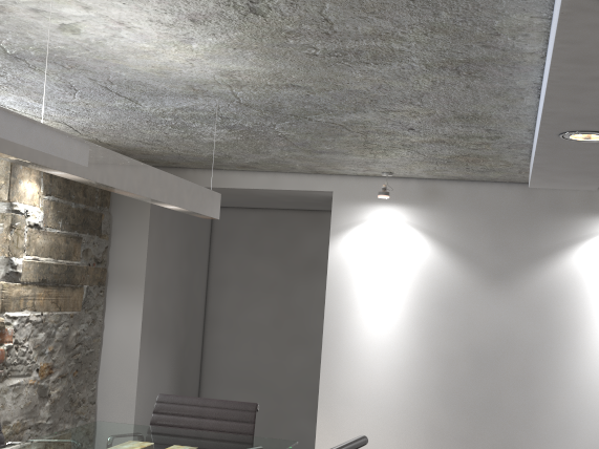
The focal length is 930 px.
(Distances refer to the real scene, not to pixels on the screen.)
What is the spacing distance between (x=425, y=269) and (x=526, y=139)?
1.81 m

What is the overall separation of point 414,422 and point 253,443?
98.2 inches

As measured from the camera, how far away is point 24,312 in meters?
5.50

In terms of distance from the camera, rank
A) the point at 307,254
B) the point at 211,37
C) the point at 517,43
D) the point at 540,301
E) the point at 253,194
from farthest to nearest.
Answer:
the point at 307,254
the point at 253,194
the point at 540,301
the point at 211,37
the point at 517,43

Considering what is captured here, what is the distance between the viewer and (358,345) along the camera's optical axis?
6165 millimetres

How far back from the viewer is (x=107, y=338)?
656cm

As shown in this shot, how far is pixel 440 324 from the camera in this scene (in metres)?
6.06

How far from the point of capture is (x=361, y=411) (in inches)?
241

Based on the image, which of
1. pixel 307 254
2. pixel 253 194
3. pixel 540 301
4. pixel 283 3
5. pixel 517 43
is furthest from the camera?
pixel 307 254

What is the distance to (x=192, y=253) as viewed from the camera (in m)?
7.47

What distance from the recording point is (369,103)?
12.9 ft

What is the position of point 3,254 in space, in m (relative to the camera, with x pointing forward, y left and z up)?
(5.31, 1.67, -0.17)

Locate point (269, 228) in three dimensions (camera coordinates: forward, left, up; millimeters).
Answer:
(7785, 252, -32)

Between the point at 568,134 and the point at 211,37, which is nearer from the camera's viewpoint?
the point at 211,37

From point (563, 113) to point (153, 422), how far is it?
2212mm

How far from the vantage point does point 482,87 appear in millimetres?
3493

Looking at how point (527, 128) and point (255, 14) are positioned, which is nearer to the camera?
point (255, 14)

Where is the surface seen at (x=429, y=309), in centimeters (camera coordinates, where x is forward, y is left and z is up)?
(608, -86, -56)

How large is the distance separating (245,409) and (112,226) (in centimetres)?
289

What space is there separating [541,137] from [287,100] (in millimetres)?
1076

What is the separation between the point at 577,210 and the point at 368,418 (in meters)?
1.92

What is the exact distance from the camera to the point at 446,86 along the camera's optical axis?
3.52m

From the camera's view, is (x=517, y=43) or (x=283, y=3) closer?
(x=283, y=3)
